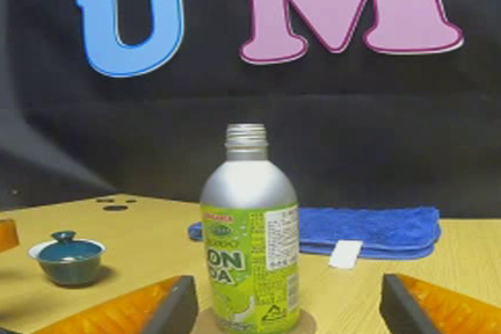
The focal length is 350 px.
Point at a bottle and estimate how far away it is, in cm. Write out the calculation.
Location: (249, 202)
Edge pixels: (202, 232), (298, 229)
Apparent span = √((298 − 202)² + (232 − 229)²) = 96 px
True span ≈ 6.2 cm
Depth = focal length × true span ÷ apparent span = 350 × 6.2 ÷ 96 = 22.6 cm
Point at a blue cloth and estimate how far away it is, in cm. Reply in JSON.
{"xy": [399, 233], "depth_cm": 42.6}
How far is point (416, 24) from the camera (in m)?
0.468
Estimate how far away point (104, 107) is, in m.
0.697
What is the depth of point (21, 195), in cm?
67.4
